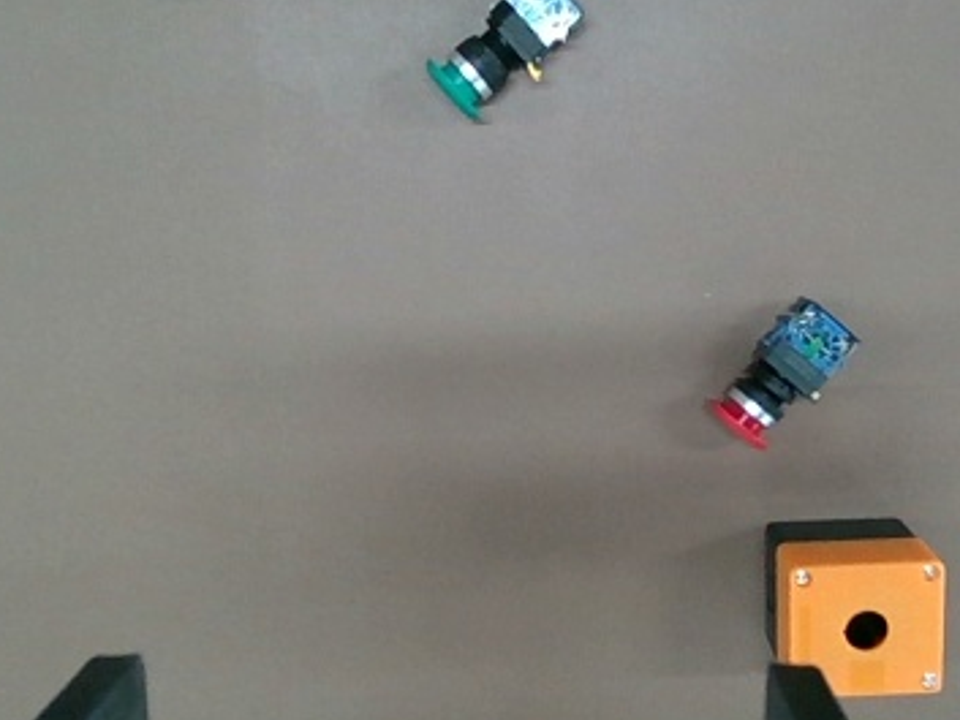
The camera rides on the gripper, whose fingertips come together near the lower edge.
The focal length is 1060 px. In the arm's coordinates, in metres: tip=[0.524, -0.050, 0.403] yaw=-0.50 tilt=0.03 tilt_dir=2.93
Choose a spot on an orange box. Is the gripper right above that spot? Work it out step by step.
Orange box: pixel (858, 585)
Spot straight below the gripper: (527, 320)
Error right in the image: about 0.163 m
Error up in the image: about -0.126 m
Image right, in the arm's axes = (cos(yaw), sin(yaw)) = (cos(-0.50), sin(-0.50)) = (0.878, -0.479)
Image up, in the arm's axes = (-sin(yaw), cos(yaw)) = (0.479, 0.878)
Move = error right * image right + error up * image up = 0.163 * (0.878, -0.479) + (-0.126) * (0.479, 0.878) = (0.083, -0.189) m
Goal = tip + move = (0.524, -0.050) + (0.083, -0.189) = (0.607, -0.239) m
Length of the move = sqrt(0.083^2 + (-0.189)^2) = 0.206 m
Lined up (within 0.02 m)? 0.206 >= 0.02, so no
